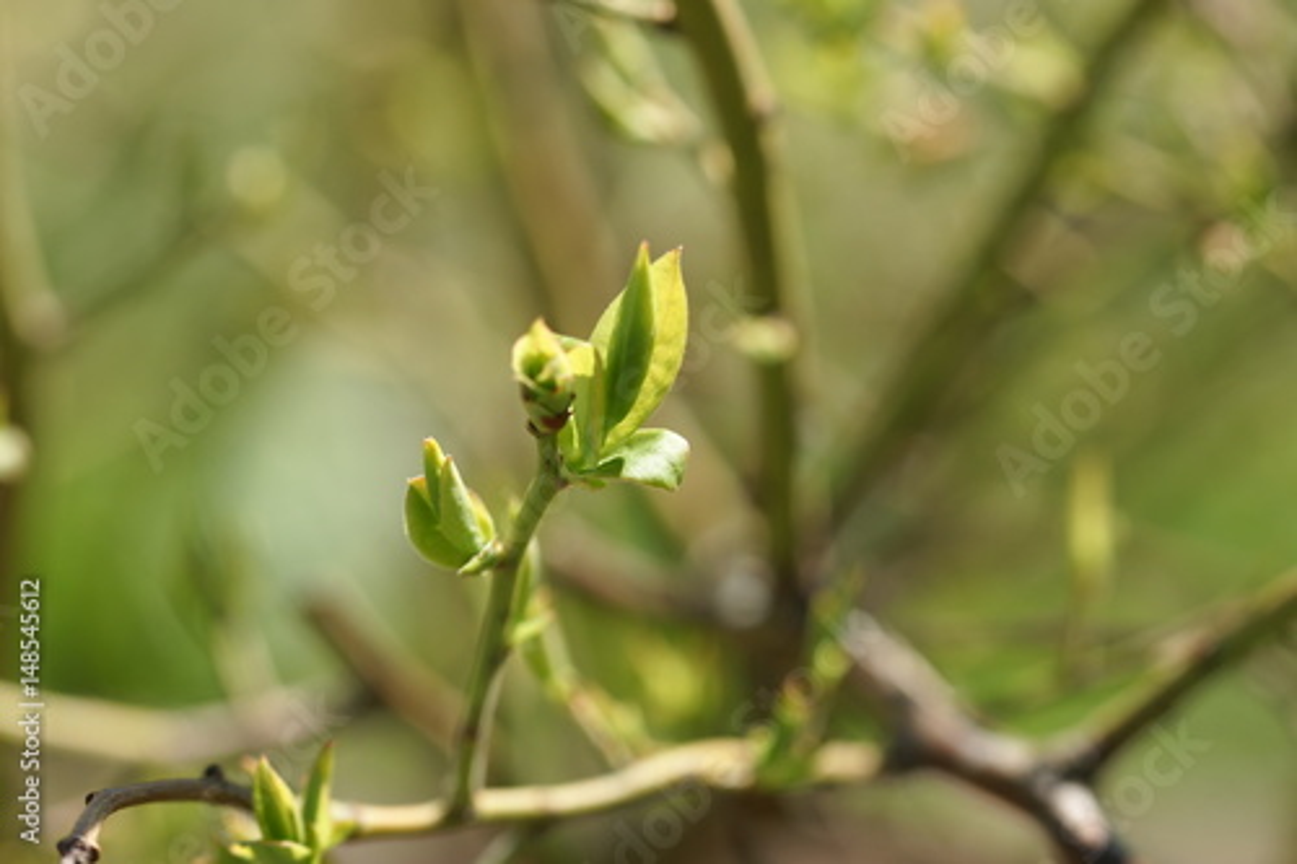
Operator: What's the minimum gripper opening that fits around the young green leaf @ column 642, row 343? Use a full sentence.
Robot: The span of the young green leaf @ column 642, row 343 from edge to edge is 9mm.
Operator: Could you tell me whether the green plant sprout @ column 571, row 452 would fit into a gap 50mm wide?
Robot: yes
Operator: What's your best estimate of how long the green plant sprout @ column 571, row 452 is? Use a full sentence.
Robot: The true length of the green plant sprout @ column 571, row 452, not its pixel size, is 59mm.
